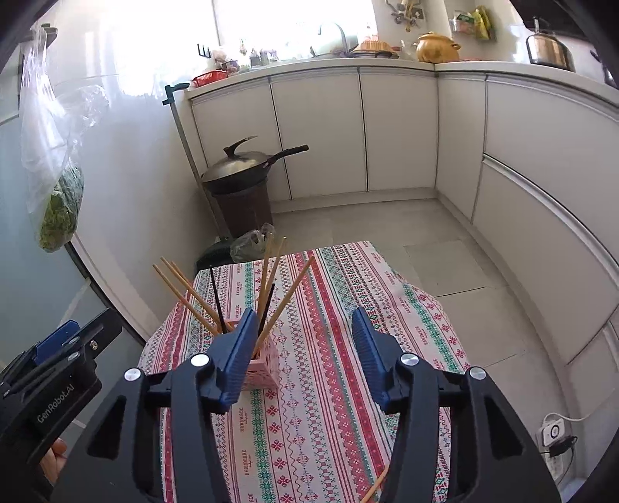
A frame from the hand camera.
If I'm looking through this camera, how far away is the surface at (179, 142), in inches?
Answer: About 32.4 inches.
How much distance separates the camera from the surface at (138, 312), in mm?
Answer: It's roughly 441 millimetres from the lens.
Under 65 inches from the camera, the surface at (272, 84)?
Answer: yes
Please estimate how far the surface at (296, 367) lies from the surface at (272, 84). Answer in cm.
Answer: It comes to 107.5 centimetres.
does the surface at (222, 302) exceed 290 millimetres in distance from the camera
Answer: yes
